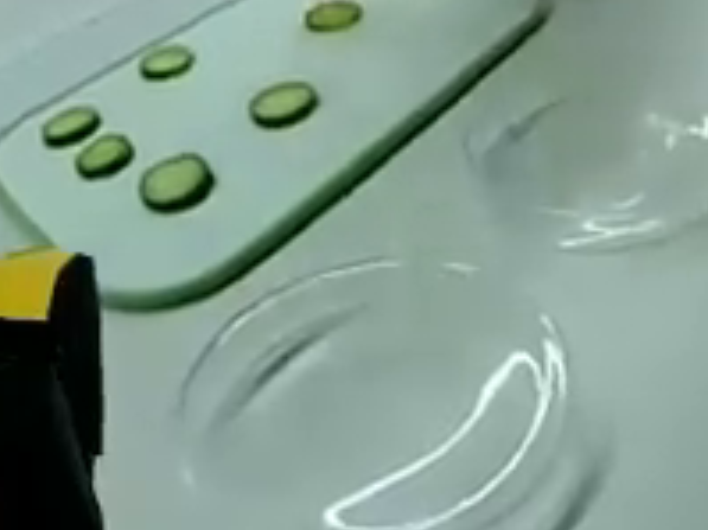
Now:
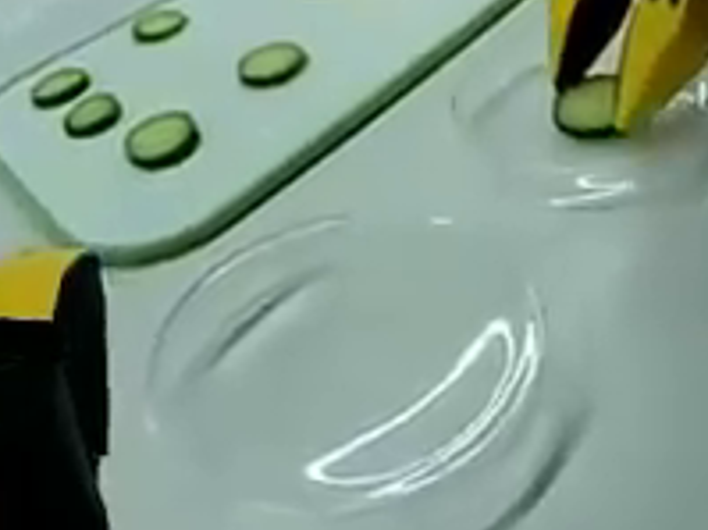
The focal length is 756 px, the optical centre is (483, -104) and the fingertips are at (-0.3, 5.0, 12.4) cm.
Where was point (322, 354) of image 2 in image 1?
[344, 400]
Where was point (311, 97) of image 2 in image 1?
[323, 138]
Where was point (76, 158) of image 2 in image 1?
[89, 200]
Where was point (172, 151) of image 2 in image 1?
[186, 194]
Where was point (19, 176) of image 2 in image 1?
[32, 217]
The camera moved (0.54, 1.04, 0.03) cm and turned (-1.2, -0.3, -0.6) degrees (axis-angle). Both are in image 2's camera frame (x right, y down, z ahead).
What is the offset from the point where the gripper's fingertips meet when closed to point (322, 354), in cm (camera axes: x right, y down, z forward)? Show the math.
Same point in image 1: (344, 400)
Lens distortion: large, but it has little effect on this depth
With the camera's turn undone = (344, 400) rotated by (1.2, 0.3, 0.6) degrees = (345, 376)
Parallax in x = 345 - 322 = 23 px
Pixels from centre = 345 - 483 = -138 px
Depth = (focal length · move right - pixels from centre · move ahead) / parallax = (756 · 0.54 - (-138) · 0.03) / 23 = (408.24 - (-4.14)) / 23 = 412.38 / 23 = 17.9 cm
Right of the camera ≈ -4.5 cm
Down from the camera ≈ 12.7 cm
Offset = (right, down, depth) - fingertips = (-4.5, 12.7, 17.9) - (-0.3, 5.0, 12.4) = (-4.2, 7.7, 5.5) cm
Is that point where the fingertips would close? no
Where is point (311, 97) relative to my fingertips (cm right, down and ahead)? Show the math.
Same point in image 1: (323, 138)
Lens distortion: too large to triangulate
Estimated depth ≈ 30.8 cm
Right of the camera ≈ -7.4 cm
Down from the camera ≈ 8.6 cm
Offset = (right, down, depth) - fingertips = (-7.4, 8.6, 30.8) - (-0.3, 5.0, 12.4) = (-7.1, 3.6, 18.4) cm
Is that point where the fingertips would close? no
